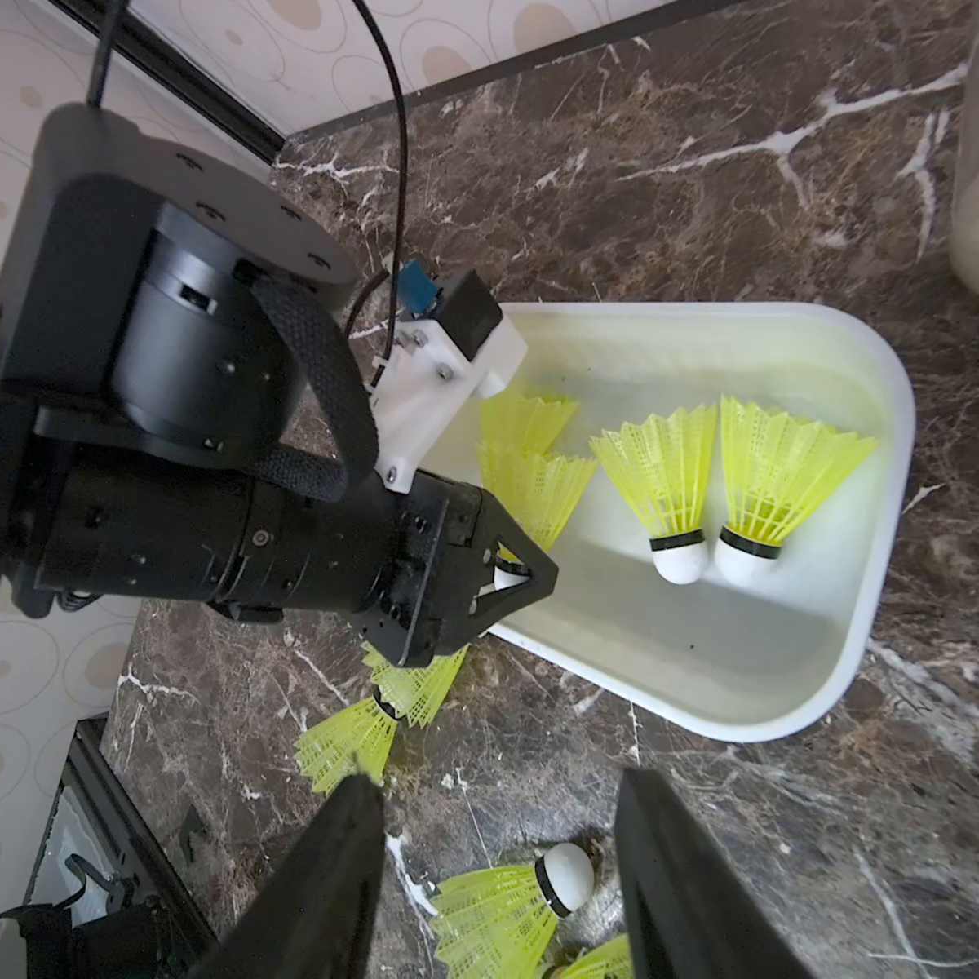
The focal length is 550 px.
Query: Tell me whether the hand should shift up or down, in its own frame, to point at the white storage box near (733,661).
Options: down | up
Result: down
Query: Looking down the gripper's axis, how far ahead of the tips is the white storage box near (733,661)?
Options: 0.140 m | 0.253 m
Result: 0.140 m
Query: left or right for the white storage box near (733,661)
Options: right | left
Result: right
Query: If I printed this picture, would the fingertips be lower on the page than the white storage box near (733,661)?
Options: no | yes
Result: yes
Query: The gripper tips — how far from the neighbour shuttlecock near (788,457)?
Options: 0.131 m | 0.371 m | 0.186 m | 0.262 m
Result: 0.186 m
